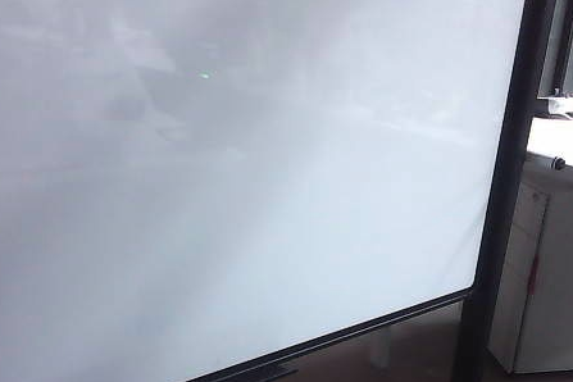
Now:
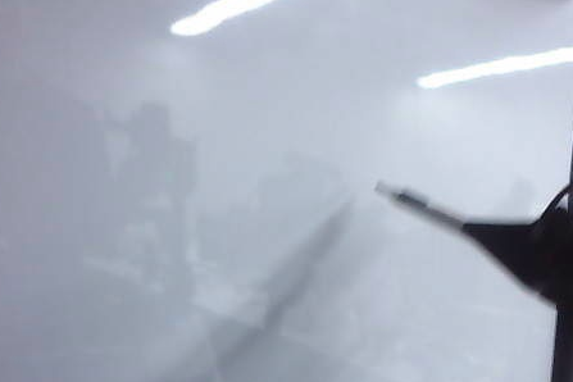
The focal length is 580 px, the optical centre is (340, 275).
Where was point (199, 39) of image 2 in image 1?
out of view
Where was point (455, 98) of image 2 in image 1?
out of view
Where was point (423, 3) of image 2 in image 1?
out of view
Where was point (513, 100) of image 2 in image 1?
out of view
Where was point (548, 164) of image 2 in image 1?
out of view
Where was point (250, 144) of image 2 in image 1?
out of view
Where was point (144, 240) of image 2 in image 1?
out of view
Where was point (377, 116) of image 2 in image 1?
out of view
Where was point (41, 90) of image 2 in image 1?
out of view
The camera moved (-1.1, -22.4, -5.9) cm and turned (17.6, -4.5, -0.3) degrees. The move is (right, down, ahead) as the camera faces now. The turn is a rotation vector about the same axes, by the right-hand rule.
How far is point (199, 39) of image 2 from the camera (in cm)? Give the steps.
Same point in image 1: out of view, so can't triangulate
Depth ~ 42.7 cm
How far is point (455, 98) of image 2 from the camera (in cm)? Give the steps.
Same point in image 1: out of view, so can't triangulate
Depth ~ 57.7 cm
